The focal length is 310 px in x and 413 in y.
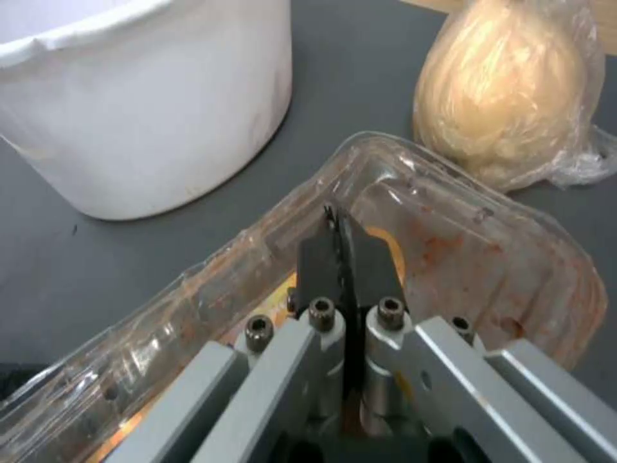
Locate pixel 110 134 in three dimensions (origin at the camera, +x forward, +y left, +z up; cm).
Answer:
(14.7, 9.3, 3.4)

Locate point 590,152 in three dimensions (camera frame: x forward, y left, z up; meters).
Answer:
(0.149, -0.134, 0.028)

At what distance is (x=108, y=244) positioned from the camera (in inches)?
7.63

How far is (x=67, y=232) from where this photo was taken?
0.207 meters

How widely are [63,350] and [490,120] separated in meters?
0.222

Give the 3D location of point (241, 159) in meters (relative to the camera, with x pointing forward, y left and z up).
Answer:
(0.203, 0.044, 0.035)

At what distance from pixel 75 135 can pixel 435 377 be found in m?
0.163

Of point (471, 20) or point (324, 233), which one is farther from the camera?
point (471, 20)

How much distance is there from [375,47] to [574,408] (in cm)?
25.3

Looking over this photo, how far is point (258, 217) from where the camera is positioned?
0.597 ft

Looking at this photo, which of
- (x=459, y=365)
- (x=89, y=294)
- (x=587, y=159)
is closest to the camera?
(x=459, y=365)

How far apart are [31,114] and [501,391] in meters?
0.181

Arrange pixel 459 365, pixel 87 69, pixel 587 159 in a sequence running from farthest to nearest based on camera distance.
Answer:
pixel 587 159, pixel 87 69, pixel 459 365

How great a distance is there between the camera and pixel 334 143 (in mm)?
206

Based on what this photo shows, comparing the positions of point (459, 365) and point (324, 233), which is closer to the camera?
point (459, 365)

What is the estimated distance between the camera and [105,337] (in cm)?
15.7

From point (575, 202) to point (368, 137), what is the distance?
108 millimetres

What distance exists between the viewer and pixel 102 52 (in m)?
0.125

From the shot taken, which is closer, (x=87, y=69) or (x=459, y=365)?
(x=459, y=365)

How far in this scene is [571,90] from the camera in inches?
5.34

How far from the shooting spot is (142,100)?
14.4 cm

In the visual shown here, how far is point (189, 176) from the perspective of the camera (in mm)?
182
